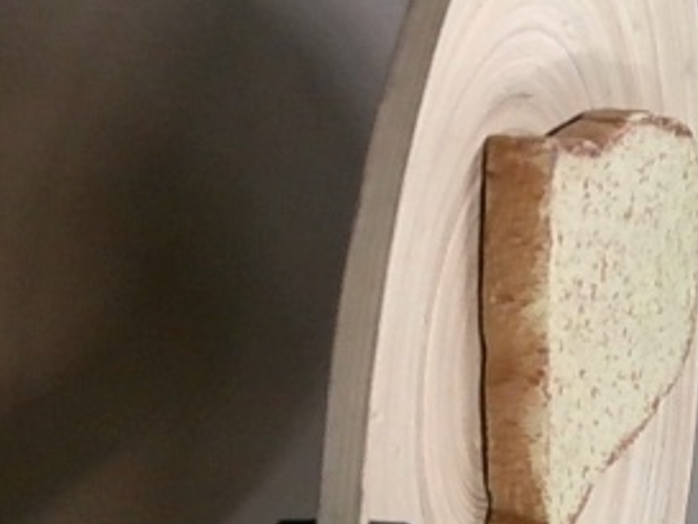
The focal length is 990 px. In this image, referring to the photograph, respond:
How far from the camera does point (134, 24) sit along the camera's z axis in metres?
0.25

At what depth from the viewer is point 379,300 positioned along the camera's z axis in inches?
5.67

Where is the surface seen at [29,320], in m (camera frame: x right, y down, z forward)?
(-0.072, 0.013, 0.229)

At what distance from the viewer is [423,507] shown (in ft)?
0.66

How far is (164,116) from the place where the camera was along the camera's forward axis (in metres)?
0.27

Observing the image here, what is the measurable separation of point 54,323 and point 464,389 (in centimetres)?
9.6

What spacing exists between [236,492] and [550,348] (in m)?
0.12

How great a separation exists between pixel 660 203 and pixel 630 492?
0.10 m

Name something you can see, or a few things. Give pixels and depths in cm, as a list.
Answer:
- plate (558,31): 23.8 cm
- bread (602,308): 24.8 cm

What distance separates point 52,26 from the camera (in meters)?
0.23

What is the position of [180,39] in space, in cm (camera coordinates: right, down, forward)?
(-4.5, -6.0, 26.9)

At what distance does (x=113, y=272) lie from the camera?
0.25m

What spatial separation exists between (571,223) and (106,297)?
11.5 centimetres

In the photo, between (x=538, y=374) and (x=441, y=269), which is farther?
(x=538, y=374)

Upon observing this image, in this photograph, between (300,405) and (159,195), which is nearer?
(159,195)

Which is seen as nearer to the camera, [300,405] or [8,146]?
[8,146]

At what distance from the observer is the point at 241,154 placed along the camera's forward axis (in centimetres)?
29.4

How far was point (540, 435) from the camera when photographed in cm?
22.7
